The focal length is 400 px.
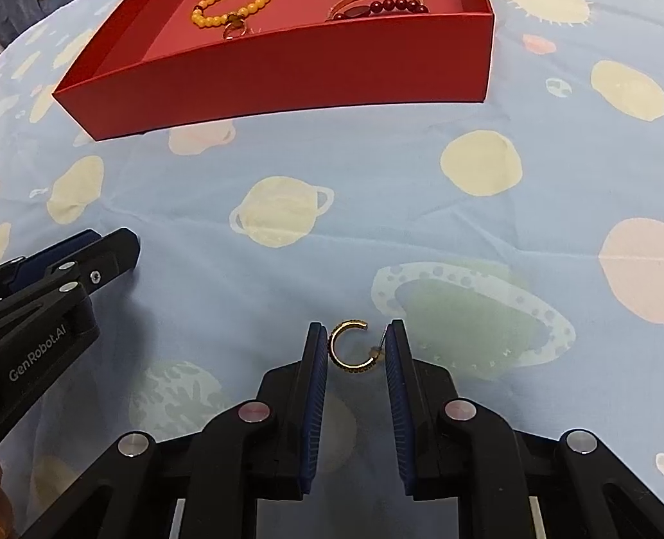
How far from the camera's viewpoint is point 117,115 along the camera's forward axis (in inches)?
7.68

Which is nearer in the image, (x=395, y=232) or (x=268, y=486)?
(x=268, y=486)

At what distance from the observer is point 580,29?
173 millimetres

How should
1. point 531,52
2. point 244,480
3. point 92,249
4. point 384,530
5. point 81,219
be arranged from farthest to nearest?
point 81,219 → point 531,52 → point 92,249 → point 384,530 → point 244,480

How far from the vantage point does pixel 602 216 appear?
132 millimetres

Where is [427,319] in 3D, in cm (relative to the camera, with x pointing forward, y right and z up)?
(13.5, 3.3, -1.8)

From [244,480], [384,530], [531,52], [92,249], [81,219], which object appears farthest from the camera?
[81,219]

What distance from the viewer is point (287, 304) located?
14.9cm

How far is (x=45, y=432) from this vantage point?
14.9 centimetres

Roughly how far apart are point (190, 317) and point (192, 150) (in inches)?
3.58

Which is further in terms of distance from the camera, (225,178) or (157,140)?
(157,140)

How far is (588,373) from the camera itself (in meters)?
0.113

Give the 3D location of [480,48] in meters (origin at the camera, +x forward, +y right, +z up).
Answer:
(0.135, 0.059, 0.089)

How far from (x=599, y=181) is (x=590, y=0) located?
0.547 ft

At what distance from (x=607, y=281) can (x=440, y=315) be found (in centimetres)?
6.6

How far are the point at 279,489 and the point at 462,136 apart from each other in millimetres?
151

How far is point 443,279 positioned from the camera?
0.139m

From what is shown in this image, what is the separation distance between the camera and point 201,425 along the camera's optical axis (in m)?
0.137

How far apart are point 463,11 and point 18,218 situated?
1.074ft

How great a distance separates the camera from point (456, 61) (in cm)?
14.5

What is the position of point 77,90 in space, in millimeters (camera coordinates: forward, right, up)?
(174, -146, 96)

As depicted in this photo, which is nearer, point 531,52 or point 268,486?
point 268,486

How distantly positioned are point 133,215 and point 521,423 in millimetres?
195
